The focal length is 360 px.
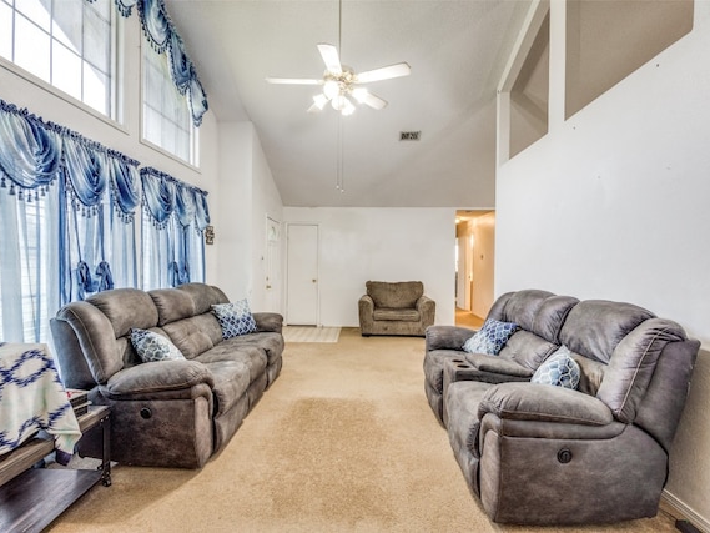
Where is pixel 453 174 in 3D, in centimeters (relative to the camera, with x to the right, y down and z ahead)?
(157, -148, 591)

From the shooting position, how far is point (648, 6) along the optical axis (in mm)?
3080

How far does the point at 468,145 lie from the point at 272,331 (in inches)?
151

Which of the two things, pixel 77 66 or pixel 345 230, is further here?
pixel 345 230

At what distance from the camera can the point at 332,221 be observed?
6.82 m

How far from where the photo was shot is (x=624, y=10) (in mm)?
3179

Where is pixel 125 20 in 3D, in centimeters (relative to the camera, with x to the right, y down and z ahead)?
(-198, -211, 306)

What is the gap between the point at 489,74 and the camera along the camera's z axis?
4260mm

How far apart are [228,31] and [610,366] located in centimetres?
430

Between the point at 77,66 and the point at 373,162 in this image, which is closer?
the point at 77,66

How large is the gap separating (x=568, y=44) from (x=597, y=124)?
91 cm

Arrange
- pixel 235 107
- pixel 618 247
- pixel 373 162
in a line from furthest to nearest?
1. pixel 373 162
2. pixel 235 107
3. pixel 618 247

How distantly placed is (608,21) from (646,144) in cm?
183

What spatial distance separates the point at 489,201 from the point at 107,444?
6214 millimetres

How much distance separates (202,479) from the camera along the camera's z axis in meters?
2.05

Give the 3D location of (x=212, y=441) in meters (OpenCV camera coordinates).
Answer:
(-0.89, 1.09, 2.24)

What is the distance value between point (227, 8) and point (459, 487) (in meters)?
4.37

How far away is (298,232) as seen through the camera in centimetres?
684

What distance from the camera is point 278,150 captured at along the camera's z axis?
5.44 meters

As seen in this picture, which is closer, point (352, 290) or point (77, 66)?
point (77, 66)

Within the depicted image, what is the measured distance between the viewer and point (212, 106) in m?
4.62

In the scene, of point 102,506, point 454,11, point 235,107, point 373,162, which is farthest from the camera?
point 373,162

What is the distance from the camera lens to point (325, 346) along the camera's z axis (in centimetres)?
524
